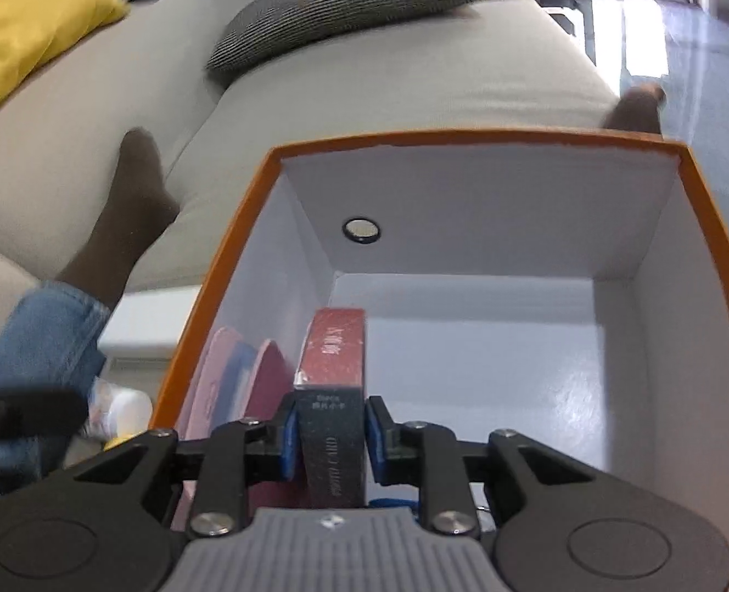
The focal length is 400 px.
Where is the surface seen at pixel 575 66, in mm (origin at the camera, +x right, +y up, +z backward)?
(264, 281, -393)

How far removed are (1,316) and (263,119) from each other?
402mm

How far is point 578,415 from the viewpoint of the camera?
190 mm

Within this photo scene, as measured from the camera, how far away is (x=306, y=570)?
1.80 inches

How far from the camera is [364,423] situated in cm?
11.4

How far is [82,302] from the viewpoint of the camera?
12.33 inches

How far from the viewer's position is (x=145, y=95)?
517mm

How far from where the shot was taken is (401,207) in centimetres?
21.6

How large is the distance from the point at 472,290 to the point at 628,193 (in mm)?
117

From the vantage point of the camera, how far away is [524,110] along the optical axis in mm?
349

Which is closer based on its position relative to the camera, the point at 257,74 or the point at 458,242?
the point at 458,242

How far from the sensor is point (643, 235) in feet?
0.598

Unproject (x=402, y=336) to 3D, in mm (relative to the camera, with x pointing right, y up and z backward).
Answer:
(23, -25, -247)

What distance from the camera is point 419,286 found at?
0.866ft

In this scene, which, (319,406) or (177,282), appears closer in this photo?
(319,406)

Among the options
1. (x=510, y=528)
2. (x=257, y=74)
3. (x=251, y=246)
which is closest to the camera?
(x=510, y=528)

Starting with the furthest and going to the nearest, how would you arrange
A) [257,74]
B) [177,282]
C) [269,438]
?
[257,74], [177,282], [269,438]

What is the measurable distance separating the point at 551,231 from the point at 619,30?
2.102 metres

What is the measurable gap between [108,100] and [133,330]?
41.2 cm

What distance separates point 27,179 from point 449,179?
48.4cm

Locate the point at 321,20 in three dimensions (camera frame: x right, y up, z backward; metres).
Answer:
(-0.062, 0.469, -0.572)

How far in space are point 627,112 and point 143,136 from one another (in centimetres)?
57.9

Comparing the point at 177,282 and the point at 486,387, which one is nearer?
the point at 486,387
